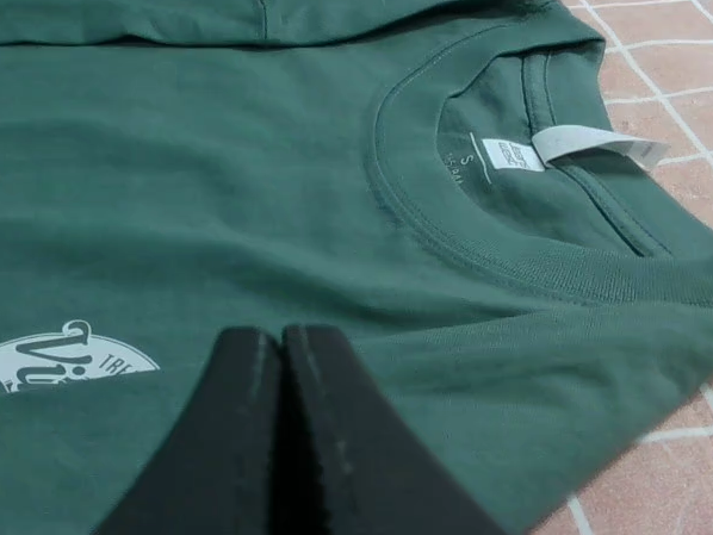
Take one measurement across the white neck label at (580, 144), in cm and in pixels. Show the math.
True size ≈ 4.7 cm
Edge pixels: (532, 141), (666, 151)
Size in the image = sqrt((666 - 532)^2 + (151 - 141)^2) = 134 px
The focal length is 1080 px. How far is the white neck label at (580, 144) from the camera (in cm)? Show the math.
Depth = focal length * true size / size in the image = 1080 * 4.7 / 134 = 37.9 cm
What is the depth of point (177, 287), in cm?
34.3
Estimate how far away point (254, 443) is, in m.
0.089
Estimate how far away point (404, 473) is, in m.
0.084
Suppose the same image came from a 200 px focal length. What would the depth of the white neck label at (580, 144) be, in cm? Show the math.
Depth = focal length * true size / size in the image = 200 * 4.7 / 134 = 7.0 cm
